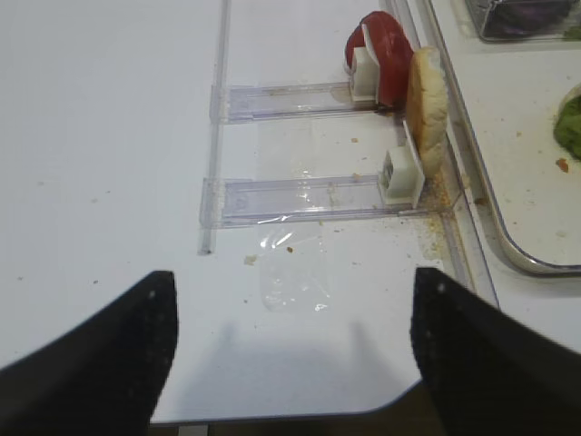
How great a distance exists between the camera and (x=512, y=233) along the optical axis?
12.68 inches

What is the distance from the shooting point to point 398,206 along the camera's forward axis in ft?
1.125

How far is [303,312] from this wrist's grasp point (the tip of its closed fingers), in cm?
18.7

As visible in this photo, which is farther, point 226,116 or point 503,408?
point 226,116

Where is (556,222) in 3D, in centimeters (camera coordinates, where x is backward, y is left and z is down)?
(-32.4, -19.2, 1.8)

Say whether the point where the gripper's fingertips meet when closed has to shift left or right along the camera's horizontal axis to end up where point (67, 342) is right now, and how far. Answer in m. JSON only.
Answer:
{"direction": "left", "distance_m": 0.041}

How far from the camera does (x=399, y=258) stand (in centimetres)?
31.9

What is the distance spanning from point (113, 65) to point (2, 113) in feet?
0.370

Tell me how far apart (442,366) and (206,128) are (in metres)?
0.334

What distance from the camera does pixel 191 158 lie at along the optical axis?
0.382 meters

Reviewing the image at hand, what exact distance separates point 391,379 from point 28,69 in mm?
452

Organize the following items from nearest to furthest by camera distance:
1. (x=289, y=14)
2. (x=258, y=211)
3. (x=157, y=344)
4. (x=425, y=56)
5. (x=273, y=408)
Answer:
1. (x=157, y=344)
2. (x=273, y=408)
3. (x=425, y=56)
4. (x=258, y=211)
5. (x=289, y=14)

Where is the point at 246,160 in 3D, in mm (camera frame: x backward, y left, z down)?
(-378, 38, -32)

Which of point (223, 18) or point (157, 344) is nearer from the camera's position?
point (157, 344)

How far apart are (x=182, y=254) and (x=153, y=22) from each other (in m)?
0.296

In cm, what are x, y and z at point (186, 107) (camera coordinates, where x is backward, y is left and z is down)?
(-41.7, 9.8, -8.4)

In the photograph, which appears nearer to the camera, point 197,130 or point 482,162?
point 482,162

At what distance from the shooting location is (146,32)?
19.12 inches

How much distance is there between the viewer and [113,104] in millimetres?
426

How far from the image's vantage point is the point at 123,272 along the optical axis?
0.326 m

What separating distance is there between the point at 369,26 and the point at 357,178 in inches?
4.97

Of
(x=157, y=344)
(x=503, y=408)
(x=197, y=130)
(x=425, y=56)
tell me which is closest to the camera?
(x=503, y=408)

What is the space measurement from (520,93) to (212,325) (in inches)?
12.91

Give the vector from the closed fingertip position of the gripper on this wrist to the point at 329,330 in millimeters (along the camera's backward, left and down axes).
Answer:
(-173, -24, 60)

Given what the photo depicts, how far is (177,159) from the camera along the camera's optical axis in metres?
0.383

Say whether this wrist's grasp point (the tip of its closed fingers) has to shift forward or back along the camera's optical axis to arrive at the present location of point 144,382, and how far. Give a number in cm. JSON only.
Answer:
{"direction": "back", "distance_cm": 2.5}

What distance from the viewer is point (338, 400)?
0.270m
